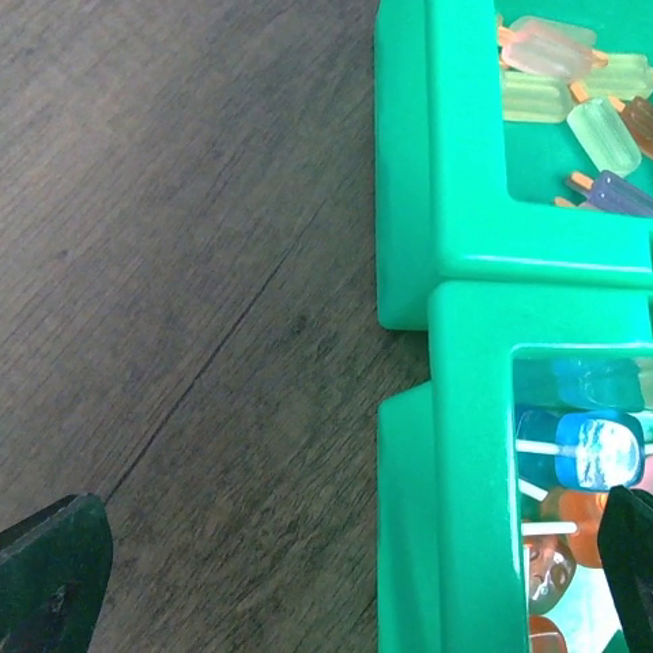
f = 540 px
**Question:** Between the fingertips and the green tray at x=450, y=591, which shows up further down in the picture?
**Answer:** The green tray at x=450, y=591.

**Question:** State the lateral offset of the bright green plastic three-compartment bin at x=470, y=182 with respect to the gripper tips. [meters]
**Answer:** 0.016 meters to the right.

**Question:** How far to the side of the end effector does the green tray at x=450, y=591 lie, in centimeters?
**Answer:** 1.2 centimeters to the right.

